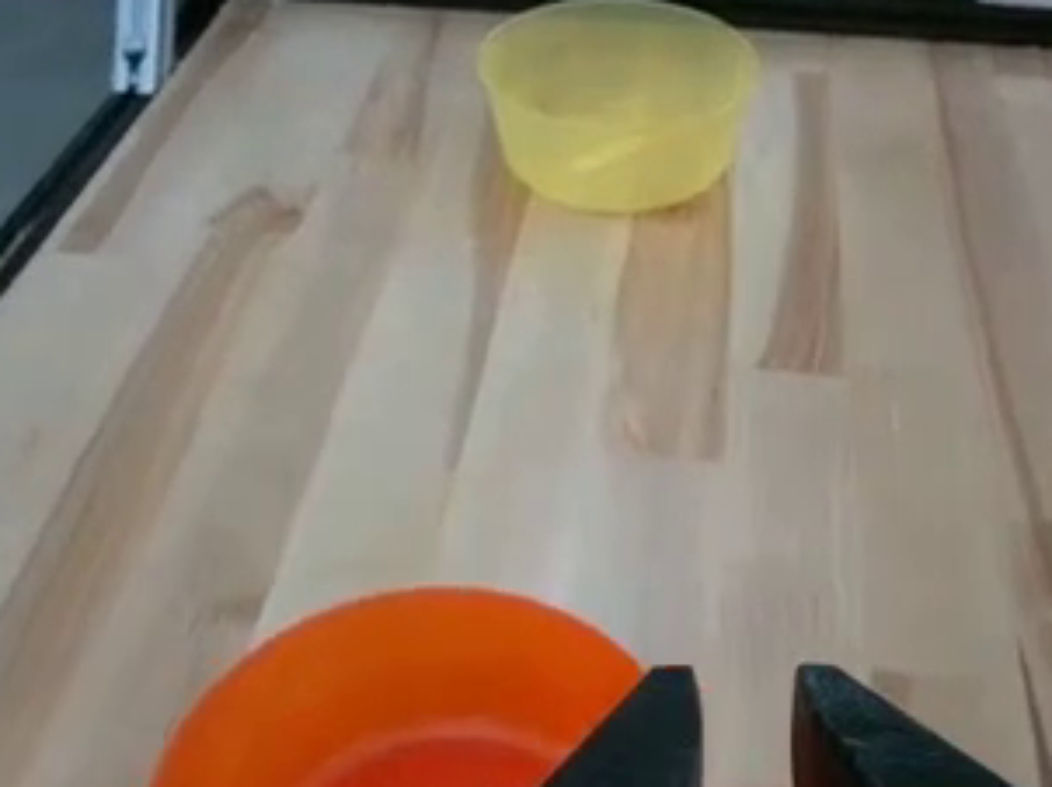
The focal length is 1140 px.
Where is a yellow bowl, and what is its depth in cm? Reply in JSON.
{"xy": [621, 74], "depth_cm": 51.4}
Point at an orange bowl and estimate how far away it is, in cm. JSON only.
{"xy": [360, 753], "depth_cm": 29.3}
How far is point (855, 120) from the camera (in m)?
0.540
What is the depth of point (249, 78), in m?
0.544
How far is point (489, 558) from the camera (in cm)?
34.7
